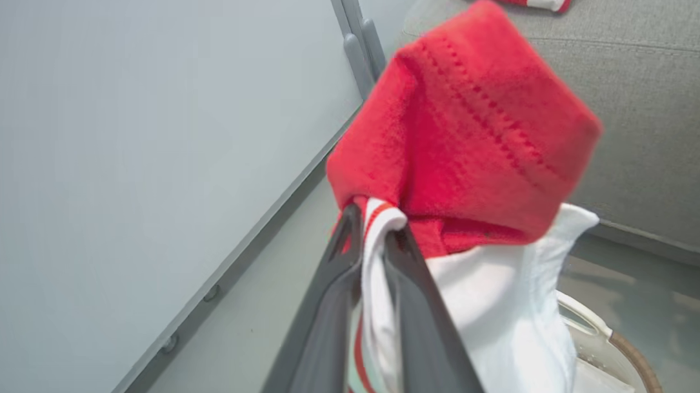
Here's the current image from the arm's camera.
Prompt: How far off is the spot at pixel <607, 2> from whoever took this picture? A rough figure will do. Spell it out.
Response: twenty-eight centimetres

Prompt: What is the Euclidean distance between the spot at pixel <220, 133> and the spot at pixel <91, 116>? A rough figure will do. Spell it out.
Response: seventeen centimetres

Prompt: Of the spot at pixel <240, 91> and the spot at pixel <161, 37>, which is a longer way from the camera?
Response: the spot at pixel <240, 91>

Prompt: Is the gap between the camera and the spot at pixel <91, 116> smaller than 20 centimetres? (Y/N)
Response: N

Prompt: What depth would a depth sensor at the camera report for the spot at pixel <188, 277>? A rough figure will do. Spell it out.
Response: fifty-four centimetres

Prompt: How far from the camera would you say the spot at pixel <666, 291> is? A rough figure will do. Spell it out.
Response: forty centimetres

